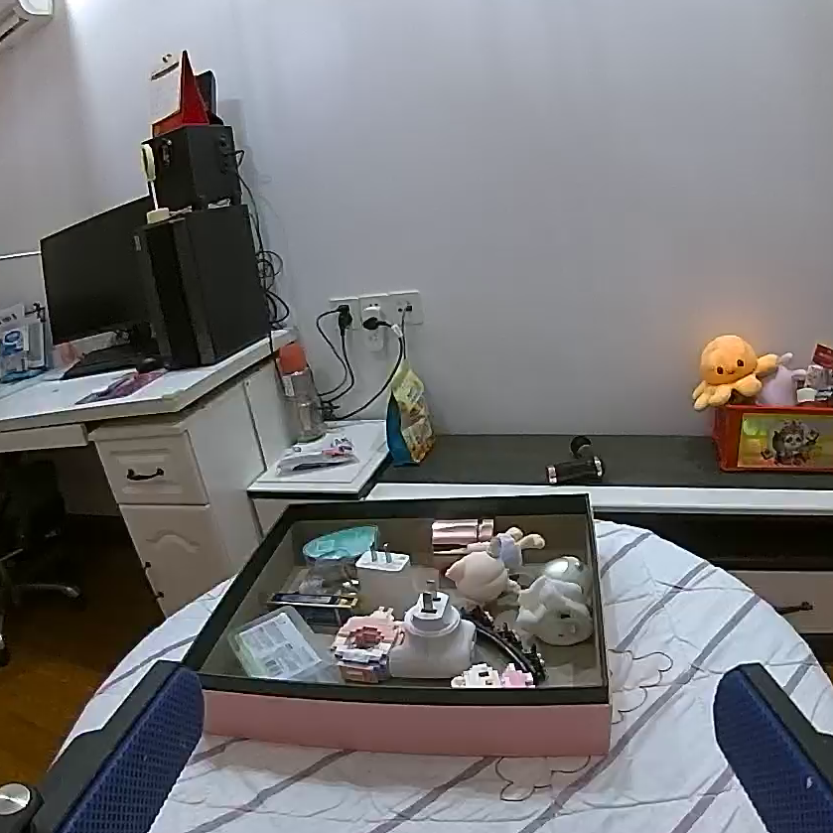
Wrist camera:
With the gripper fingers opening to 90 mm, is the white toy seen at 556,615 too wide to fit between them?
a: Yes
b: No
b
Which horizontal direction should the white toy seen at 556,615 be moved so that it is in the centre of the image, not off to one side?
a: right
b: left
b
